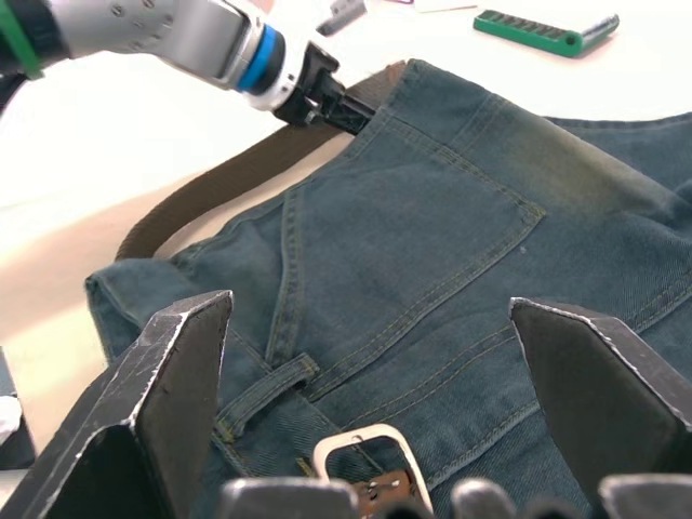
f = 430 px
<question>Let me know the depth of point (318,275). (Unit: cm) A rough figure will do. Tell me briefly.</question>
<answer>The estimated depth of point (318,275) from the camera is 26 centimetres.</answer>
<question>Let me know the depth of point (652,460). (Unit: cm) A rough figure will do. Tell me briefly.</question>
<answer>The estimated depth of point (652,460) from the camera is 6 centimetres.</answer>
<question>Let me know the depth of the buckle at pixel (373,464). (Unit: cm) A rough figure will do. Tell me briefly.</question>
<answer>The estimated depth of the buckle at pixel (373,464) from the camera is 18 centimetres.</answer>
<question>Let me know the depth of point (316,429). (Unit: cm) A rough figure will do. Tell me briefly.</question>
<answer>The estimated depth of point (316,429) from the camera is 19 centimetres.</answer>
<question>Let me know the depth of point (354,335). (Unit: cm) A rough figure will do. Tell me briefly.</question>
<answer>The estimated depth of point (354,335) from the camera is 23 centimetres.</answer>
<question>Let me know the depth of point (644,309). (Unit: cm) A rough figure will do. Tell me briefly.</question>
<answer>The estimated depth of point (644,309) from the camera is 23 centimetres.</answer>
